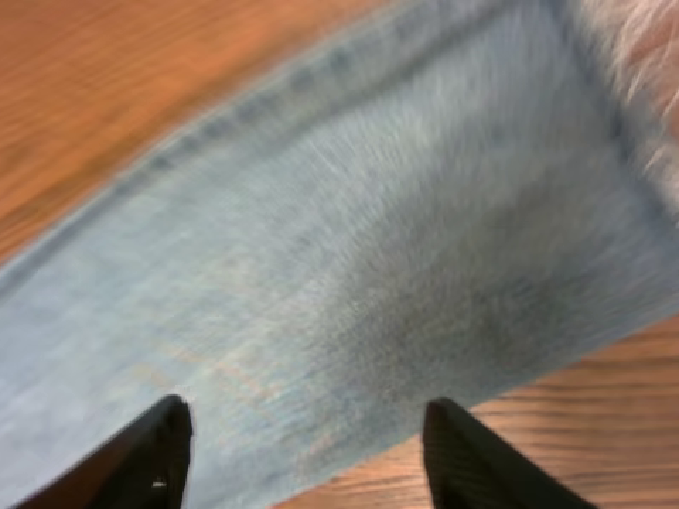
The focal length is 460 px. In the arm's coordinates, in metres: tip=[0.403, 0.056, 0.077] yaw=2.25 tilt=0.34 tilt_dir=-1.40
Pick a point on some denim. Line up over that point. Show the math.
Denim: pixel (396, 233)
Where the gripper would land: (378, 279)
Offset right in the picture ≈ 0.006 m
Offset up in the picture ≈ 0.019 m
Picture right, in the arm's axes = (cos(yaw), sin(yaw)) = (cos(2.25), sin(2.25)) = (-0.628, 0.778)
Picture up, in the arm's axes = (-sin(yaw), cos(yaw)) = (-0.778, -0.628)
Move = offset right * picture right + offset up * picture up = 0.006 * (-0.628, 0.778) + 0.019 * (-0.778, -0.628) = (-0.019, -0.007) m
Target = tip + move = (0.403, 0.056) + (-0.019, -0.007) = (0.384, 0.049) m
Length of the move = sqrt((-0.019)^2 + (-0.007)^2) = 0.02025 m
Already lined up (within 0.02 m)? 0.02025 >= 0.02, so no
